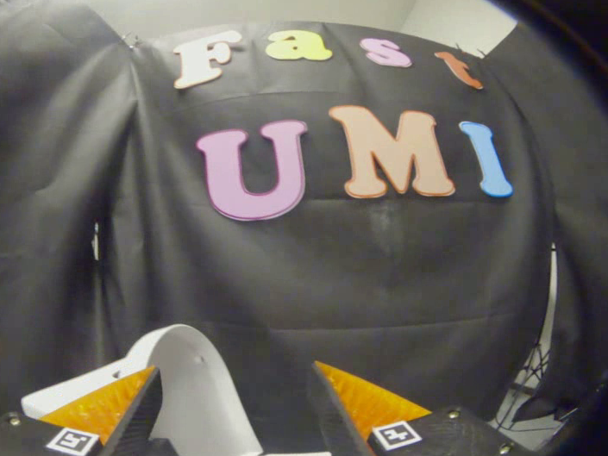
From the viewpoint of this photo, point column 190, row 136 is 789 millimeters away.
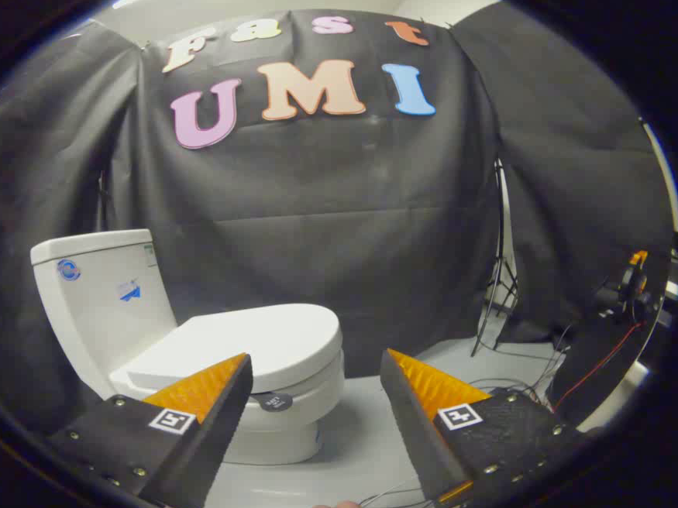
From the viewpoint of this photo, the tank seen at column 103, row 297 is 356 millimeters away.
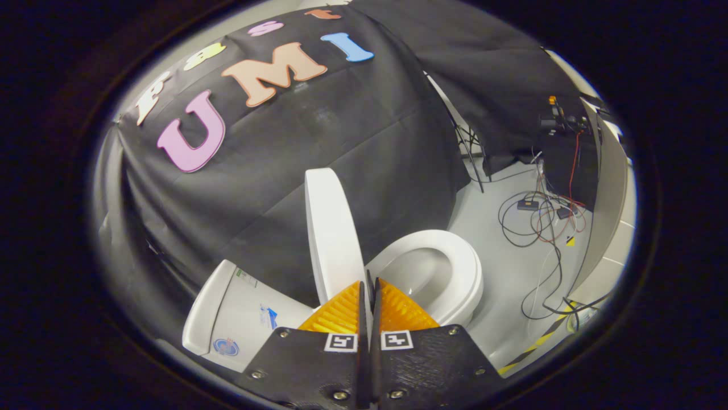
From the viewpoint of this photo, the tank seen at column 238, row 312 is 247 millimeters away.
